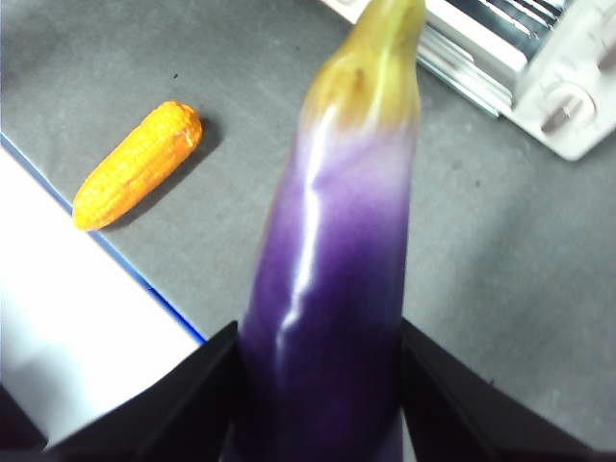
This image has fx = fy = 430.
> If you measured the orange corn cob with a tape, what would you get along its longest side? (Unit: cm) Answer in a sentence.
It's 13.6 centimeters long.
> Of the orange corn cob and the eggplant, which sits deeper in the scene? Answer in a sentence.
It's the orange corn cob.
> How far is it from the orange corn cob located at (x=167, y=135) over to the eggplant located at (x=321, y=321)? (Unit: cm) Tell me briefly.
Somewhere around 30.9 centimeters.
